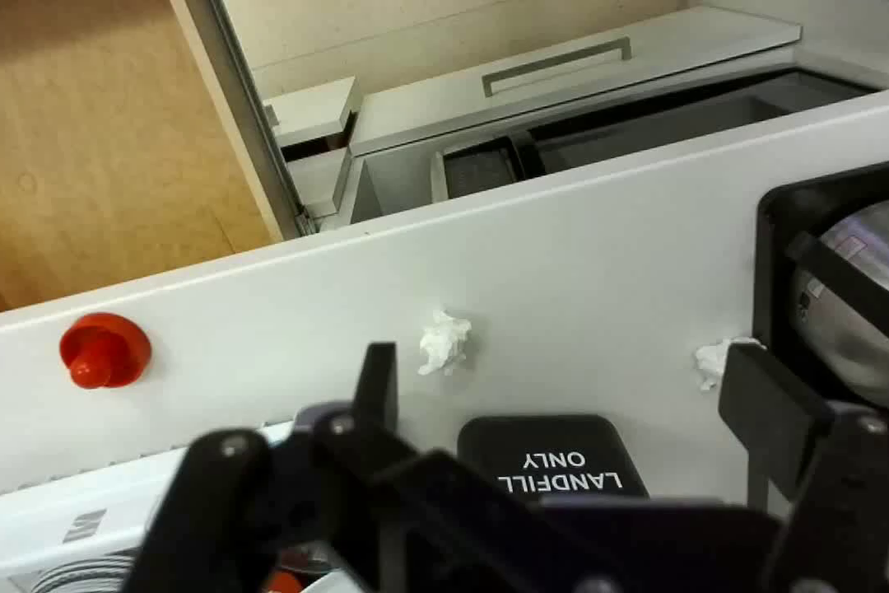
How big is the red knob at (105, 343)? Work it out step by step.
Physical span ≈ 6.7 cm
Edges: (103, 313), (108, 386)
Span in pixels = sqrt((108 - 103)^2 + (386 - 313)^2) = 73 px
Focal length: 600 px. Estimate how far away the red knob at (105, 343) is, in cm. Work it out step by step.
Depth = focal length * physical span / span in pixels = 600 * 6.7 / 73 = 55.1 cm
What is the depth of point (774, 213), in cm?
54.0
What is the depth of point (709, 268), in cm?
57.8
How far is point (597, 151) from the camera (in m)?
0.82
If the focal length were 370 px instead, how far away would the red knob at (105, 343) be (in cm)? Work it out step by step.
Depth = focal length * physical span / span in pixels = 370 * 6.7 / 73 = 34.0 cm
